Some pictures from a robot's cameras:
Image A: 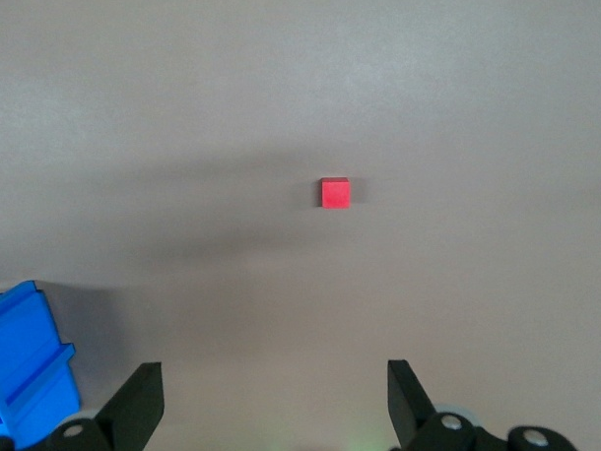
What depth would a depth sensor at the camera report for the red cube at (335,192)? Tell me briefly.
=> It's 50.0 cm away.
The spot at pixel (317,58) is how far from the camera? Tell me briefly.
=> Looks like 48.3 cm.
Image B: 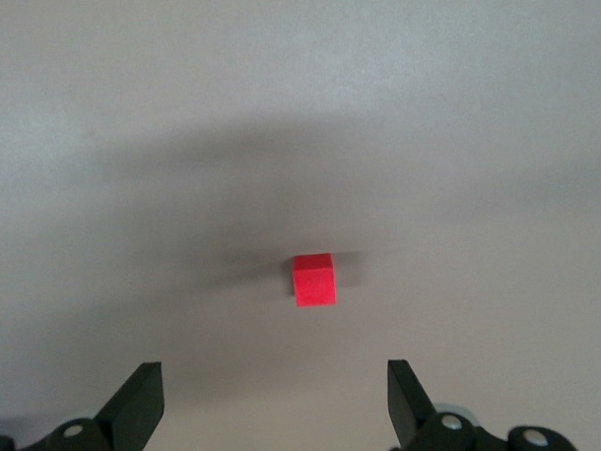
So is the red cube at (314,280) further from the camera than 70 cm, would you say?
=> no
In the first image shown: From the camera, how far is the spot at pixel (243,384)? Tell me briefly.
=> Maybe 63.1 cm.
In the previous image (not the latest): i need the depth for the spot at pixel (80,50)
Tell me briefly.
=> I'd say 48.5 cm.
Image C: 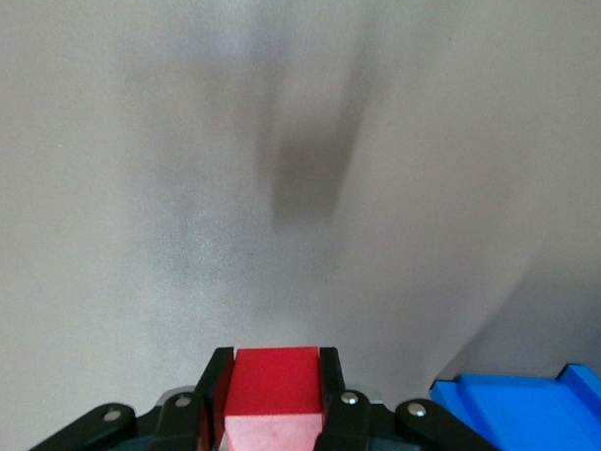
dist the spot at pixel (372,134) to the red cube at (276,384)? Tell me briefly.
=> roughly 13.8 cm
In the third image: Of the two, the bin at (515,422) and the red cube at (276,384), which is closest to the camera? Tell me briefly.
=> I'd say the red cube.
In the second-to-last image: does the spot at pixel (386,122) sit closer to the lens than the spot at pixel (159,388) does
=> no
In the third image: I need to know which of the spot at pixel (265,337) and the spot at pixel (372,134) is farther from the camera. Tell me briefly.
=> Looks like the spot at pixel (265,337).
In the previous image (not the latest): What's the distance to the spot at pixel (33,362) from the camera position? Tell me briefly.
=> Depth: 39.7 cm.
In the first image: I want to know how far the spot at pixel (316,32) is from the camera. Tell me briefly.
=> Approximately 47.3 cm.
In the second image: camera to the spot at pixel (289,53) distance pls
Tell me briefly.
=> Close to 30.4 cm.
